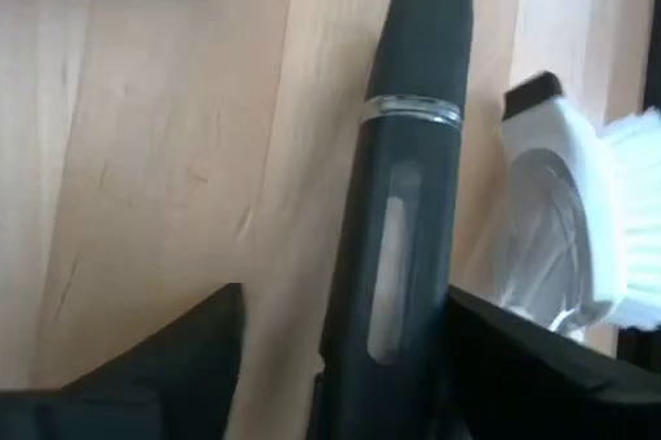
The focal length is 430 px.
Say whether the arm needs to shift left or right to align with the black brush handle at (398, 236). Right
